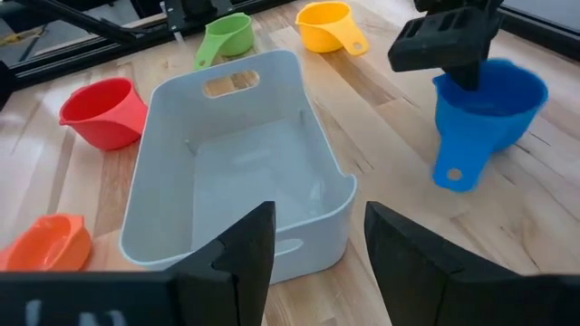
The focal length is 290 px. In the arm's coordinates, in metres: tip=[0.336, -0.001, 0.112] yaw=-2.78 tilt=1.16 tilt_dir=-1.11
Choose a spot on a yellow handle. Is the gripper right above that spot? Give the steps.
Yellow handle: at (345, 31)
Where the gripper would land: (350, 321)
Gap right in the image: about 0.040 m
Gap up in the image: about 0.325 m
Image right, in the arm's axes = (cos(yaw), sin(yaw)) = (cos(-2.78), sin(-2.78)) = (-0.935, -0.354)
Image up, in the arm's axes = (-sin(yaw), cos(yaw)) = (0.354, -0.935)
Move = gap right * image right + gap up * image up = 0.040 * (-0.935, -0.354) + 0.325 * (0.354, -0.935) = (0.078, -0.318) m
Target = tip + move = (0.336, -0.001) + (0.078, -0.318) = (0.414, -0.319) m
Length of the move = sqrt(0.078^2 + (-0.318)^2) = 0.327 m
Lined up (within 0.02 m)? 0.327 >= 0.02, so no
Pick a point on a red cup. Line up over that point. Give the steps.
Red cup: at (107, 113)
Where the gripper would land: (350, 321)
Gap right in the image: about -0.232 m
Gap up in the image: about 0.199 m
Image right, in the arm's axes = (cos(yaw), sin(yaw)) = (cos(-2.78), sin(-2.78)) = (-0.935, -0.354)
Image up, in the arm's axes = (-sin(yaw), cos(yaw)) = (0.354, -0.935)
Move = gap right * image right + gap up * image up = -0.232 * (-0.935, -0.354) + 0.199 * (0.354, -0.935) = (0.287, -0.104) m
Target = tip + move = (0.336, -0.001) + (0.287, -0.104) = (0.623, -0.105) m
Length of the move = sqrt(0.287^2 + (-0.104)^2) = 0.305 m
Lined up to begin with (within 0.02 m)? 0.305 >= 0.02, so no
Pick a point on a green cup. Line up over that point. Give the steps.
Green cup: at (228, 39)
Where the gripper would land: (350, 321)
Gap right in the image: about -0.127 m
Gap up in the image: about 0.373 m
Image right, in the arm's axes = (cos(yaw), sin(yaw)) = (cos(-2.78), sin(-2.78)) = (-0.935, -0.354)
Image up, in the arm's axes = (-sin(yaw), cos(yaw)) = (0.354, -0.935)
Move = gap right * image right + gap up * image up = -0.127 * (-0.935, -0.354) + 0.373 * (0.354, -0.935) = (0.251, -0.304) m
Target = tip + move = (0.336, -0.001) + (0.251, -0.304) = (0.587, -0.305) m
Length of the move = sqrt(0.251^2 + (-0.304)^2) = 0.394 m
Lined up to begin with (within 0.02 m)? 0.394 >= 0.02, so no
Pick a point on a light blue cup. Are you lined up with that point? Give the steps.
Light blue cup: at (506, 94)
Where the gripper would land: (350, 321)
Gap right in the image: about 0.166 m
Gap up in the image: about 0.170 m
Image right, in the arm's axes = (cos(yaw), sin(yaw)) = (cos(-2.78), sin(-2.78)) = (-0.935, -0.354)
Image up, in the arm's axes = (-sin(yaw), cos(yaw)) = (0.354, -0.935)
Move = gap right * image right + gap up * image up = 0.166 * (-0.935, -0.354) + 0.170 * (0.354, -0.935) = (-0.095, -0.218) m
Target = tip + move = (0.336, -0.001) + (-0.095, -0.218) = (0.241, -0.219) m
Length of the move = sqrt((-0.095)^2 + (-0.218)^2) = 0.238 m
Lined up (within 0.02 m)? 0.238 >= 0.02, so no
